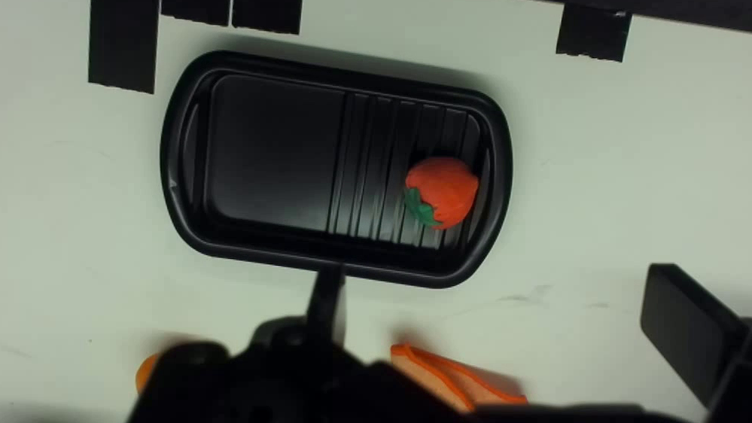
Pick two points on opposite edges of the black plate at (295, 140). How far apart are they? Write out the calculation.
Real span ≈ 25.5 cm
Edge pixels: (161, 144), (507, 199)
Span in the image = √((507 − 161)² + (199 − 144)²) = 350 px
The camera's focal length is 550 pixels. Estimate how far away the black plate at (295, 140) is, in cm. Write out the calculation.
Depth = focal length × real span / span in the image = 550 × 25.5 / 350 = 40.1 cm
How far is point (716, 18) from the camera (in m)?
1.147
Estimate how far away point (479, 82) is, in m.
0.413
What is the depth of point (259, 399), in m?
0.113
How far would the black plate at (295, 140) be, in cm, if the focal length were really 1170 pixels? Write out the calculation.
Depth = focal length × real span / span in the image = 1170 × 25.5 / 350 = 85.2 cm
